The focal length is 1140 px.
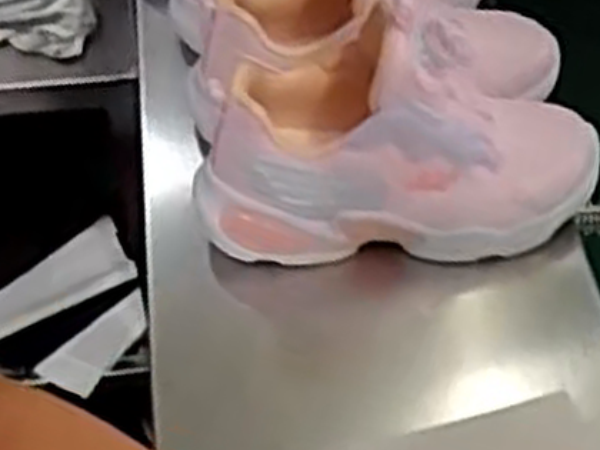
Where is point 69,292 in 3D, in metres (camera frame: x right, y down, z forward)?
(-0.205, 0.061, 1.049)

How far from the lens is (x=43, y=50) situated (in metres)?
0.785

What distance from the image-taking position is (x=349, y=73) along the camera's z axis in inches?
23.52

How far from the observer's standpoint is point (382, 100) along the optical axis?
548 mm

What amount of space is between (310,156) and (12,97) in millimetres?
320

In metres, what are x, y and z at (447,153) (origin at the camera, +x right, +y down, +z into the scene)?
(0.075, -0.036, 0.572)

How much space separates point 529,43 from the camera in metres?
0.671

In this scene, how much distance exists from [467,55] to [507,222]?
0.110 metres

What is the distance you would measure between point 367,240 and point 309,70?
0.305 ft

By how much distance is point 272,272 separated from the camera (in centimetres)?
60.9

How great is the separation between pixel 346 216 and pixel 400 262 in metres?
0.050

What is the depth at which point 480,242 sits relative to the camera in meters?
0.597

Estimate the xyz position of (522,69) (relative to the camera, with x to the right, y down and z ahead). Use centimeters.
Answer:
(13.1, -9.2, 66.8)

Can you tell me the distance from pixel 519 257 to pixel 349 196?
0.106 m

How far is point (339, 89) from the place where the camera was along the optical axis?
0.600 meters

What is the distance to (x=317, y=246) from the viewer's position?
59.6cm

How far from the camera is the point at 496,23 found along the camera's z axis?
26.63 inches

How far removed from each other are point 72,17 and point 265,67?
0.708ft
